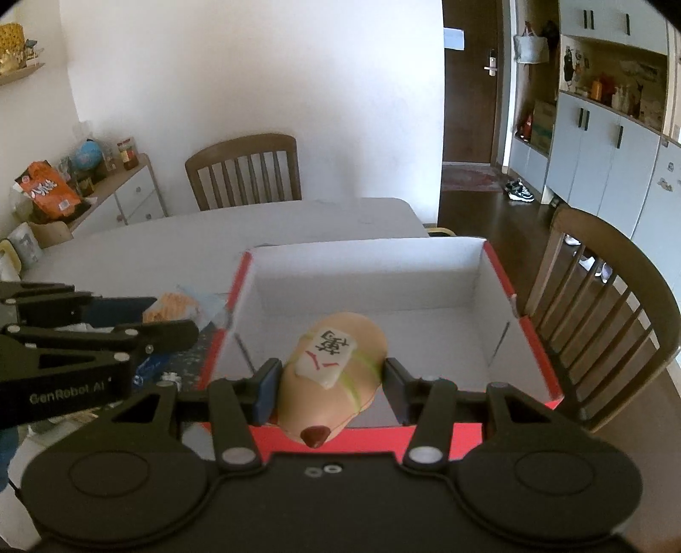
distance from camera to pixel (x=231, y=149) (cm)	104.8
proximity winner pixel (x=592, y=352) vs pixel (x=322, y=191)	pixel (x=592, y=352)
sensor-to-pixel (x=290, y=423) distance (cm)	10.8
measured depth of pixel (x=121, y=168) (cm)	106.8
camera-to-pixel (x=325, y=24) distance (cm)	79.9
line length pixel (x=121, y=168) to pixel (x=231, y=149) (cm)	53.6
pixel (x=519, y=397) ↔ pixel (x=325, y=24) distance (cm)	119.3
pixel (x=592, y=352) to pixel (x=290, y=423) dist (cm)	72.3
